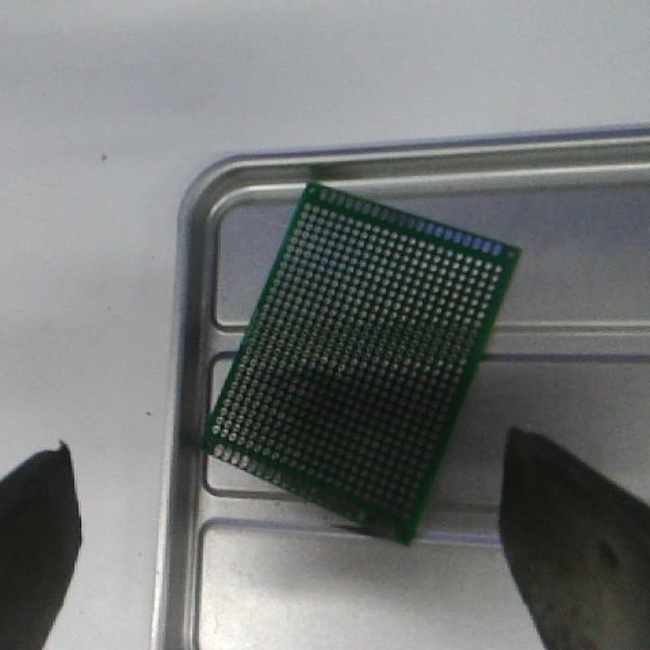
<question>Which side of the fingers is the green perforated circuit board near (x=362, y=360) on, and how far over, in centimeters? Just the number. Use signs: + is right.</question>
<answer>1.9</answer>
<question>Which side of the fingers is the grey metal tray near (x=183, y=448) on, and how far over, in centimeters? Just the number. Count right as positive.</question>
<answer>-2.9</answer>
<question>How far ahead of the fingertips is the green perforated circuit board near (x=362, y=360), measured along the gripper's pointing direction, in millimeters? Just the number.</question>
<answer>63</answer>
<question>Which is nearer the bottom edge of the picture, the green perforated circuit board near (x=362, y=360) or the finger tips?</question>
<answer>the finger tips</answer>
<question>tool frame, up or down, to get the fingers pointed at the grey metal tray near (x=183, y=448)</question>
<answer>down</answer>
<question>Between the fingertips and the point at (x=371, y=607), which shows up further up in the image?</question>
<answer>the fingertips</answer>
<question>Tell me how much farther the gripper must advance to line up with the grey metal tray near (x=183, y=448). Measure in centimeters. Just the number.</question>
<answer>5.8</answer>
